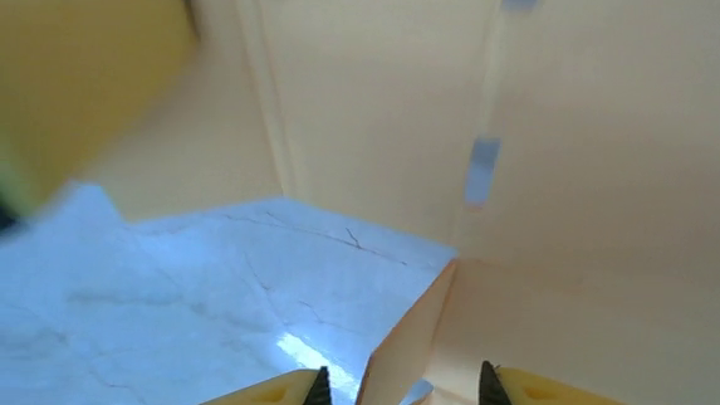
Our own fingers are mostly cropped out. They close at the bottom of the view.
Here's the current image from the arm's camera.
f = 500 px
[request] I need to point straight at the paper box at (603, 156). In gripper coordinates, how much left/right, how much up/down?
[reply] It's 5.3 centimeters right and 2.7 centimeters up in the gripper's frame.
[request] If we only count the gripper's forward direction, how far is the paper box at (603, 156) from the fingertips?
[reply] Roughly 5.6 centimeters.
